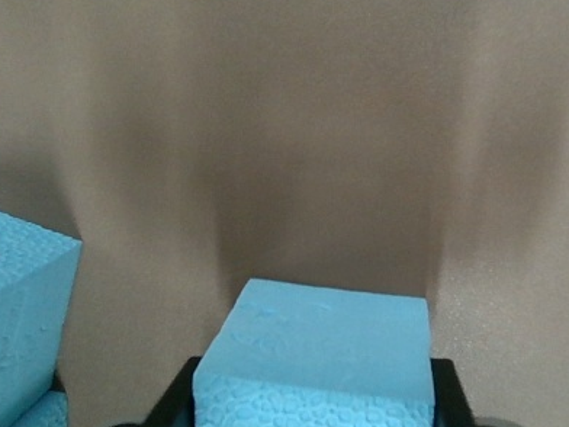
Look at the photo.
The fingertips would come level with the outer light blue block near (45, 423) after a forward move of 3.0 centimetres.
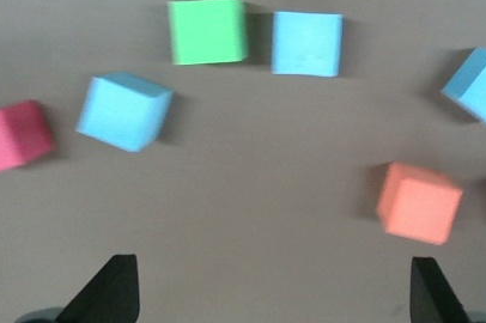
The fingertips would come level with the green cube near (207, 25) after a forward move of 28.7 centimetres.
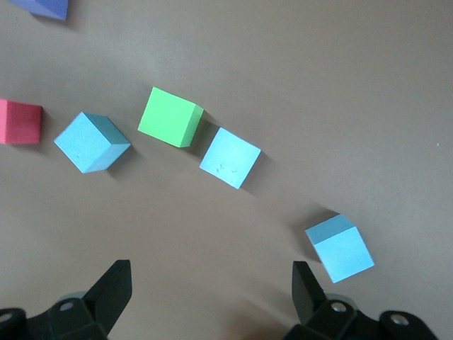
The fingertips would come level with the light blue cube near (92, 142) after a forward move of 21.3 centimetres.
